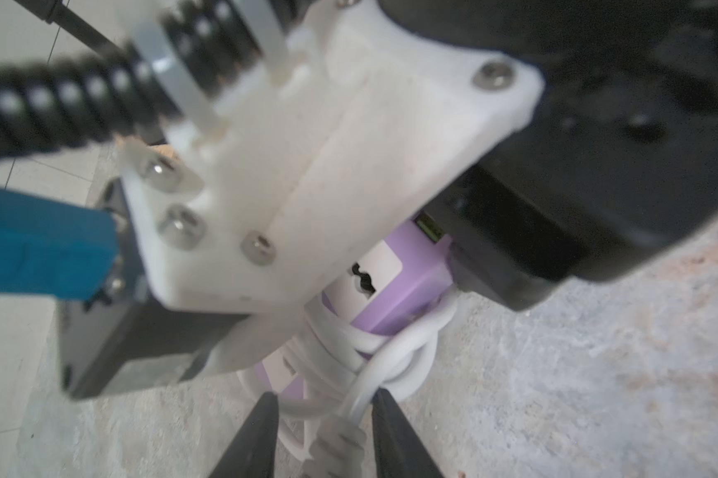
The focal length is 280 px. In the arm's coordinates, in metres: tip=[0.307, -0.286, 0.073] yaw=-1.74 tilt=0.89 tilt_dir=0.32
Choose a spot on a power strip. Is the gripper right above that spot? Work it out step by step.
Power strip: at (409, 283)
Going straight down, the gripper lands at: (338, 394)
Offset right in the picture ≈ 0.030 m
Offset up in the picture ≈ 0.036 m
Picture right, in the arm's axes = (cos(yaw), sin(yaw)) = (cos(-1.74), sin(-1.74)) = (-0.168, -0.986)
Picture up, in the arm's axes = (-sin(yaw), cos(yaw)) = (0.986, -0.168)
Move = offset right × picture right + offset up × picture up = 0.030 × (-0.168, -0.986) + 0.036 × (0.986, -0.168) = (0.030, -0.036) m
New position = tip + move = (0.307, -0.286) + (0.030, -0.036) = (0.337, -0.322) m
Length of the move = √(0.030² + (-0.036)²) = 0.047 m
Lined up (within 0.02 m)? 0.047 ≥ 0.02, so no
